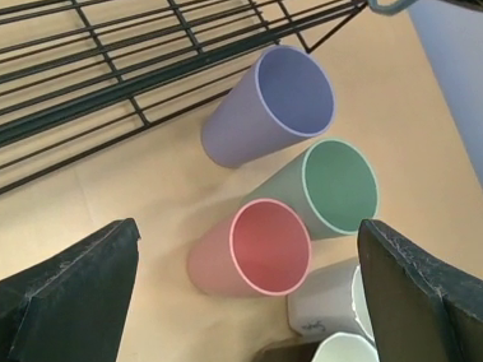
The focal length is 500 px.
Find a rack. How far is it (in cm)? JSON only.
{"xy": [52, 8], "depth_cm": 46.4}
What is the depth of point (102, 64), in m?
0.476
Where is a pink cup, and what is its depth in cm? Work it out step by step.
Pixel: (256, 253)
Endpoints: (193, 247), (310, 247)
Size in pixels = 310 - 193 = 117 px
Physical size ≈ 10.5 cm
Distance = focal length × physical size / size in pixels = 500 × 10.5 / 117 = 44.9 cm
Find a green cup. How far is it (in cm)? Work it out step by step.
Pixel: (328, 182)
Endpoints: (291, 162), (348, 234)
Size in pixels = √((348 - 291)² + (234 - 162)²) = 92 px
Physical size ≈ 8.2 cm
Distance = focal length × physical size / size in pixels = 500 × 8.2 / 92 = 44.6 cm
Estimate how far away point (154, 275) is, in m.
0.444
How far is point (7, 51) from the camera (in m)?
0.428
